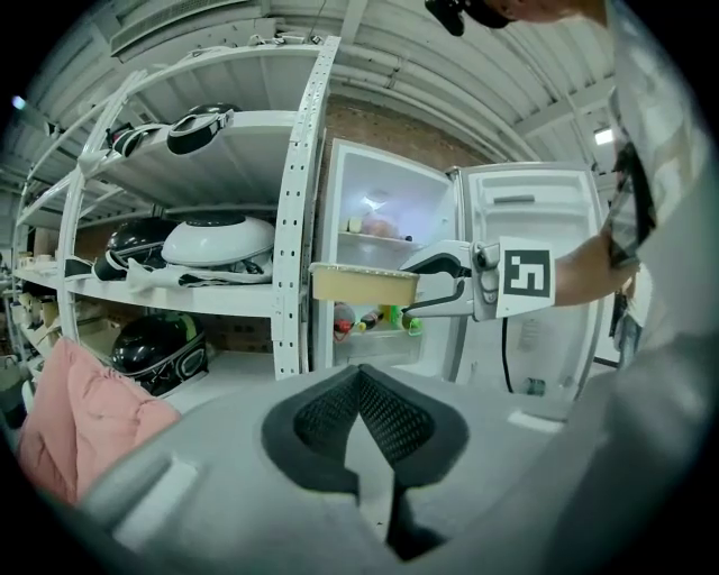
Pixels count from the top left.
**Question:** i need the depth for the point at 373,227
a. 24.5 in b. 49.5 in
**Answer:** a. 24.5 in

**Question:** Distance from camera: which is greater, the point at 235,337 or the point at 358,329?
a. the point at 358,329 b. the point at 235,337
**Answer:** b. the point at 235,337

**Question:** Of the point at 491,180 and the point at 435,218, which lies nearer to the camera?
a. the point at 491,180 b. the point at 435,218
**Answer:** a. the point at 491,180

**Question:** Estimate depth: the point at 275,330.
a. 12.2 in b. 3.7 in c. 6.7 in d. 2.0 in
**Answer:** a. 12.2 in

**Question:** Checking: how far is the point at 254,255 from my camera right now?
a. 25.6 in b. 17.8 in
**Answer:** b. 17.8 in

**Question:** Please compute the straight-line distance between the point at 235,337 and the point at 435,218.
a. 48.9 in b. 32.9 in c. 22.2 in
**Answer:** a. 48.9 in

